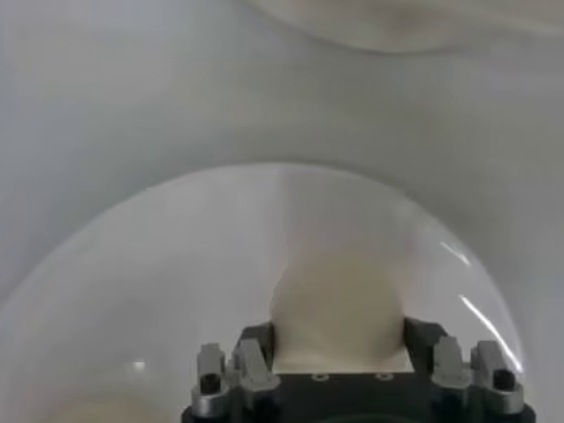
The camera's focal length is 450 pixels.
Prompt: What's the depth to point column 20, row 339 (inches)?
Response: 8.8in.

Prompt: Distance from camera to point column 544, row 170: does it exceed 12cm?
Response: Yes.

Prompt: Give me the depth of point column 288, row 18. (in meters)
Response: 0.265m.

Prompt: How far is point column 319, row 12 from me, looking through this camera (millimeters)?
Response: 268mm.

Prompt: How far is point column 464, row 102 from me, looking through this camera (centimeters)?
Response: 28.3cm.

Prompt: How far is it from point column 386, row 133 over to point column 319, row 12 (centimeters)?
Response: 8.1cm.

